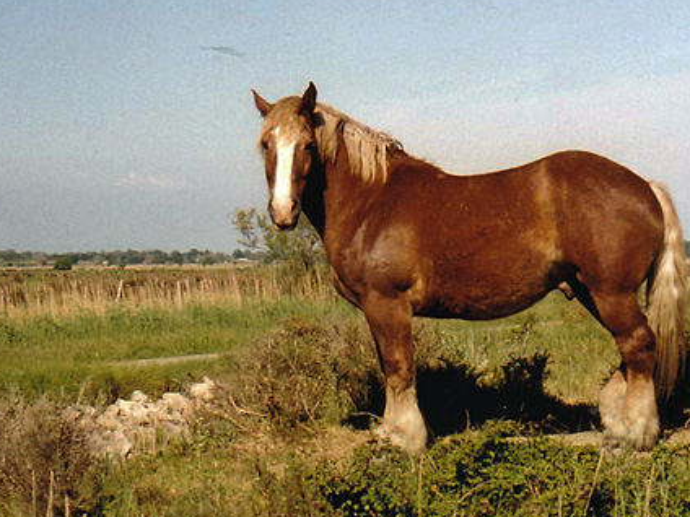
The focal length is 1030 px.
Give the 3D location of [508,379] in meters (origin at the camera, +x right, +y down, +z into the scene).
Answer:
(1.58, 1.16, 10.00)

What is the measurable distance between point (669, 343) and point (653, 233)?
870 mm

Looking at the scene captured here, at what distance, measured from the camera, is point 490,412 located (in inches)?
379

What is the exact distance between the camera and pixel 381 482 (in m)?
5.28

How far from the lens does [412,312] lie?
780 cm

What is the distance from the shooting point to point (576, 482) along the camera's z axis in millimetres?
5271

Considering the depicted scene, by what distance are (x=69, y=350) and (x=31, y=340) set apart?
2.02m

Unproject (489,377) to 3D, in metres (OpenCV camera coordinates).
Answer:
(1.41, 1.16, 10.13)

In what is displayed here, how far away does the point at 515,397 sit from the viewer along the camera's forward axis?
988 centimetres

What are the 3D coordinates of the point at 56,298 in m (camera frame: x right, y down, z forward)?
(-7.78, 1.06, 28.17)

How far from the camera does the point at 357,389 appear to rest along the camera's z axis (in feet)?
32.1

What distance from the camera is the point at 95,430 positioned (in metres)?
10.8

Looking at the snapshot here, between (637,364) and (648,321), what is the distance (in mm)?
388

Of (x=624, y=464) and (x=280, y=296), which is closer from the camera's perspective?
(x=624, y=464)

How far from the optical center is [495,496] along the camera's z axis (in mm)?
5316

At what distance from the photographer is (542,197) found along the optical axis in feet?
24.6

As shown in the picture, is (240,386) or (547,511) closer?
(547,511)

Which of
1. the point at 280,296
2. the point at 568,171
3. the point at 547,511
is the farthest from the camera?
the point at 280,296

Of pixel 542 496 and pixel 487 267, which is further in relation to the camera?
pixel 487 267

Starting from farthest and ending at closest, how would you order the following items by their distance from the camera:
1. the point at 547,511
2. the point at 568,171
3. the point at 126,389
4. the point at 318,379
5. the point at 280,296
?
the point at 280,296
the point at 126,389
the point at 318,379
the point at 568,171
the point at 547,511

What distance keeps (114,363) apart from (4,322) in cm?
571

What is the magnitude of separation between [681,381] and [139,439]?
5.29 m

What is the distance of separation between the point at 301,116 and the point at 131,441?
197 inches
